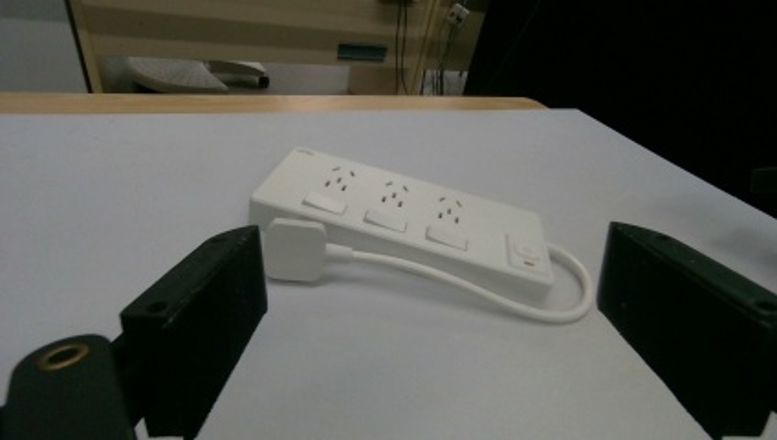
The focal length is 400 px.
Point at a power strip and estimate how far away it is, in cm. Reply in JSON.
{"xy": [389, 215], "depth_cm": 28.3}
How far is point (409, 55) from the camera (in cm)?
163.8
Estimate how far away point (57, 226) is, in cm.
24.7
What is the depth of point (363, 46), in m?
1.529
